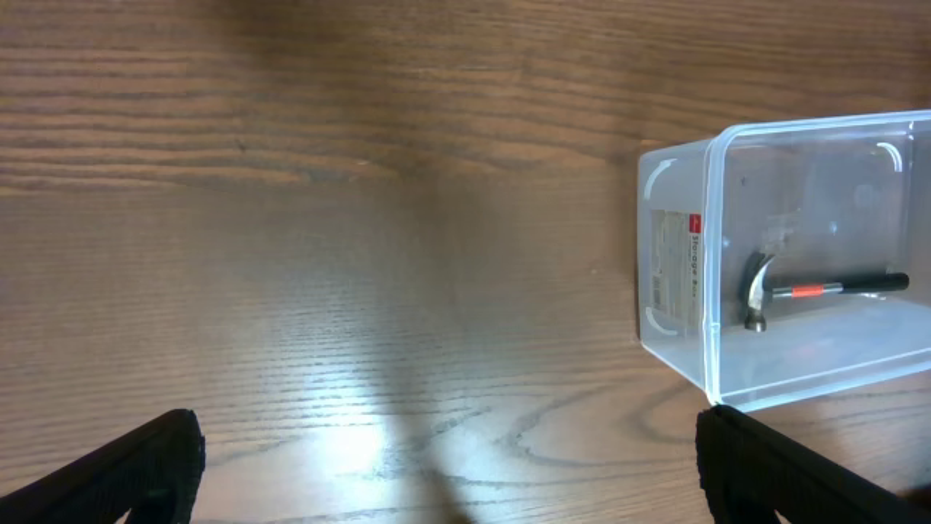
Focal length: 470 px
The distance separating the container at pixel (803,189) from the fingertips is 18 inches.
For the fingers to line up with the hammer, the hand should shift 10 inches to the right.
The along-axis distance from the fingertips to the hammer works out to 11 inches.
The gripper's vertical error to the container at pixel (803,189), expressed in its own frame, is 2 inches down.
